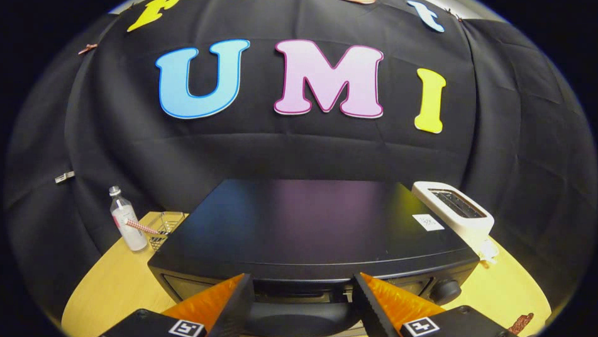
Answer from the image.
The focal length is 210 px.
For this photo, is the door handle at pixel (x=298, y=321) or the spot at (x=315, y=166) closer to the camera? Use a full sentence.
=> Measured from the camera, the closer of the door handle at pixel (x=298, y=321) and the spot at (x=315, y=166) is the door handle at pixel (x=298, y=321).
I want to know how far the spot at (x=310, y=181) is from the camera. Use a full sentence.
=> The distance from the camera to the spot at (x=310, y=181) is 13.0 inches.
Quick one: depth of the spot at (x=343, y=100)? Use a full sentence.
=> The camera is separated from the spot at (x=343, y=100) by 24.4 inches.
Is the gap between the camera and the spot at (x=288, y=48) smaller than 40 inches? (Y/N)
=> Y
